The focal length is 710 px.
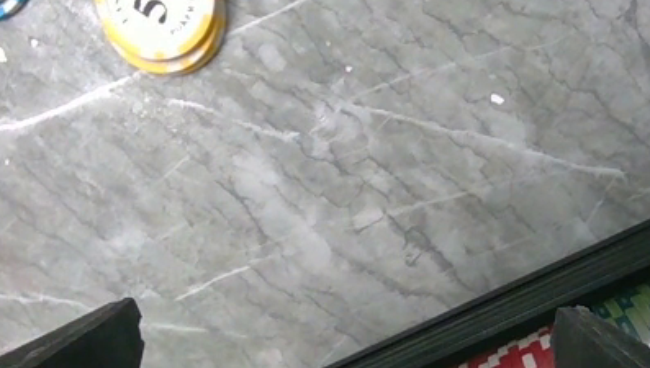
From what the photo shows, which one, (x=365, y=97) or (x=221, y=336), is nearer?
(x=365, y=97)

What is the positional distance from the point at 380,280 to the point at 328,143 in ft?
0.17

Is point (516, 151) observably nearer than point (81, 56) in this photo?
Yes

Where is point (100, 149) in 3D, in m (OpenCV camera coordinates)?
(-0.078, -0.012, 0.255)

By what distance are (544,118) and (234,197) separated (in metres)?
0.11

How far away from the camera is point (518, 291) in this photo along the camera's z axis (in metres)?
0.22

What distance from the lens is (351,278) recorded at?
246mm

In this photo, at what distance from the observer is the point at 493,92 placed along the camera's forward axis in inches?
8.89

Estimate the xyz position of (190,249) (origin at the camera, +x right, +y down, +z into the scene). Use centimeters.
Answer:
(-4.7, 2.4, 25.6)

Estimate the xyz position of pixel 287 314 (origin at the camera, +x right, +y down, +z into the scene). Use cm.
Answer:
(-1.3, 4.7, 25.3)

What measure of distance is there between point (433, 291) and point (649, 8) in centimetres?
11.3

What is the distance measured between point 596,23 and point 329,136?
9.1 centimetres

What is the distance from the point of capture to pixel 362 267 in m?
0.24

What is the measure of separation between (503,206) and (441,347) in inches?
2.02

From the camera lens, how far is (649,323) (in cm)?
19.1

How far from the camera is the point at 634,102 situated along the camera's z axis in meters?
0.22

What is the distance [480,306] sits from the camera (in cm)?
22.7

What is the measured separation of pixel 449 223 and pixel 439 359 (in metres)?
0.05

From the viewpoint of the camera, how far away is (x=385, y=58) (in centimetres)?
23.0

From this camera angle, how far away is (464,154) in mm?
231

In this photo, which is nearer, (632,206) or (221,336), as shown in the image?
(632,206)
